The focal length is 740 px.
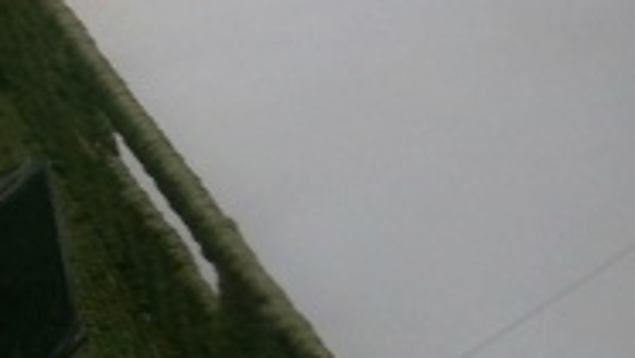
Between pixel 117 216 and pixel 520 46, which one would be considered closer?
pixel 117 216

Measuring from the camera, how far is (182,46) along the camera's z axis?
41.0 centimetres

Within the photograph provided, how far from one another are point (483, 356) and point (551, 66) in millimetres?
202

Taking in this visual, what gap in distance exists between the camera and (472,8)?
1.498 ft

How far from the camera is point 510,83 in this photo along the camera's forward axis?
16.17 inches

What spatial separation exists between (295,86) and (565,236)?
0.156 meters

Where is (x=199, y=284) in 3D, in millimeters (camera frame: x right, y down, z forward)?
(-34, 31, 217)

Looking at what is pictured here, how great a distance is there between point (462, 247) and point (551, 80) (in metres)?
0.138

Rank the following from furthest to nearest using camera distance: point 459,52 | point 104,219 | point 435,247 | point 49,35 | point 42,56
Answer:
point 459,52 > point 435,247 > point 104,219 > point 42,56 > point 49,35

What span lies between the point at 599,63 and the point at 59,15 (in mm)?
315

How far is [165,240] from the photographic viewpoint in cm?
22.7

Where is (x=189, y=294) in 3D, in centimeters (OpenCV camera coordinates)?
(-3.8, 3.5, 22.0)

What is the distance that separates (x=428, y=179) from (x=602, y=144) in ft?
0.327

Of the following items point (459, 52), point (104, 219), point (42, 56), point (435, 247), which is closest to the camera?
point (42, 56)

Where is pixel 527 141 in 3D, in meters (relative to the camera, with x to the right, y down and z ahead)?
(0.107, -0.019, 0.380)

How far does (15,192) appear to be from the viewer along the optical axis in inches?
3.22

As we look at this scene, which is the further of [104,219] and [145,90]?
[145,90]

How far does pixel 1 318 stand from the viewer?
0.079m

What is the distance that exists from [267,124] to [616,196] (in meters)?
0.174

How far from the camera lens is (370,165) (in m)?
0.358

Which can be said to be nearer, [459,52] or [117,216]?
[117,216]

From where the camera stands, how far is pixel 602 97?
1.346 ft

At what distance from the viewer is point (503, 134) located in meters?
0.381
